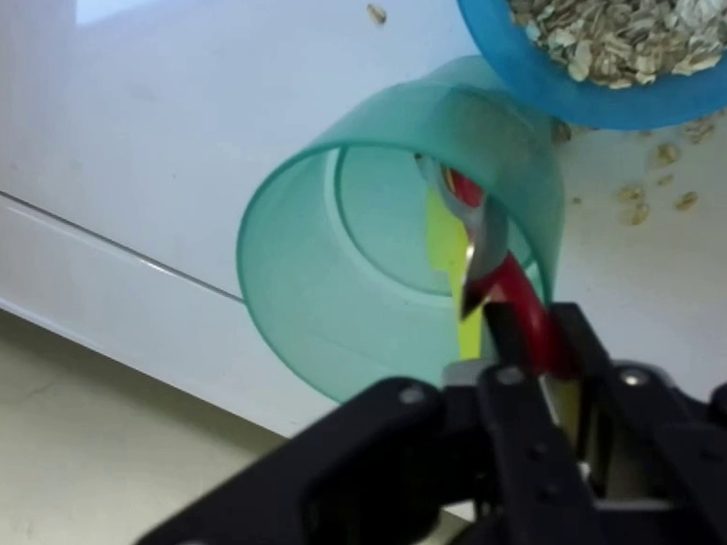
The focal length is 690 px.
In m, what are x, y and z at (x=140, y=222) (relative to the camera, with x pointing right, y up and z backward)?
(-0.123, 0.028, -0.392)

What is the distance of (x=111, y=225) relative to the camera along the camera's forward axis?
0.40 metres

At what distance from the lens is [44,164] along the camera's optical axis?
39.7 cm

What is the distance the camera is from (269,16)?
0.31 meters

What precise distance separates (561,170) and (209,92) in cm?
17.0

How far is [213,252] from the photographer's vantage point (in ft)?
1.26

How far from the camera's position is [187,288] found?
1.324ft

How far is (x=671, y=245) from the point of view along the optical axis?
0.966 ft

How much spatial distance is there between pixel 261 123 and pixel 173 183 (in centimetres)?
6.8

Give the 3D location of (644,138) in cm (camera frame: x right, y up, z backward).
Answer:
(11.4, 5.5, -27.5)

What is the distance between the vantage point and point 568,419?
0.14 m

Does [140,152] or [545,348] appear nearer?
[545,348]

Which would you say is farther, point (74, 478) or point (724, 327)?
point (74, 478)

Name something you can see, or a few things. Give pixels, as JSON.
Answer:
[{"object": "translucent green cup", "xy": [351, 256]}]

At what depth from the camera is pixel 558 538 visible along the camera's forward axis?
7.8 centimetres

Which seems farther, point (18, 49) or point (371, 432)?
point (18, 49)

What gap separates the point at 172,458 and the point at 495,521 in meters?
0.43

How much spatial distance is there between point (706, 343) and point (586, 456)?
0.21m
